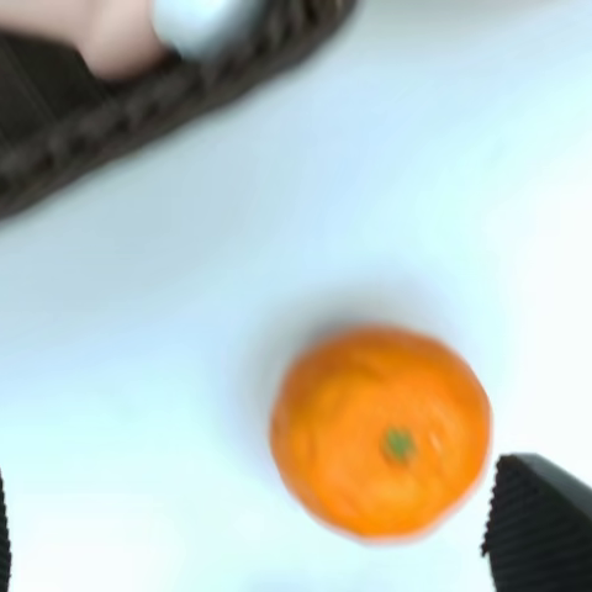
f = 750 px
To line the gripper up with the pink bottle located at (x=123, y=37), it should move 31 millimetres left and 62 millimetres up.
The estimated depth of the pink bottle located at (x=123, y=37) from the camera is 204 millimetres.
